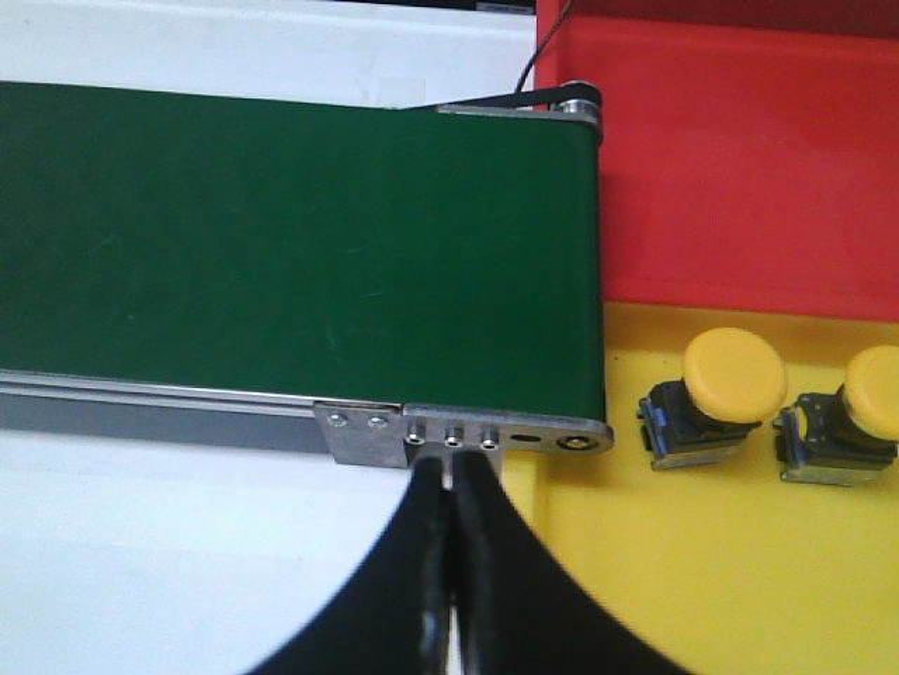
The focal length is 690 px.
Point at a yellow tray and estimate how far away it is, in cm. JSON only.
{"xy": [740, 570], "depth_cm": 29.7}
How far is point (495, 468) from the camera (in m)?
0.310
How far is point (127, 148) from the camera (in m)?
0.318
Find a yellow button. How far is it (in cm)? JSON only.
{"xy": [735, 376], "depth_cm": 25.8}
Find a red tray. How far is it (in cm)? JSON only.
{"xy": [750, 179], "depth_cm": 40.0}
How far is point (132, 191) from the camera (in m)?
0.306
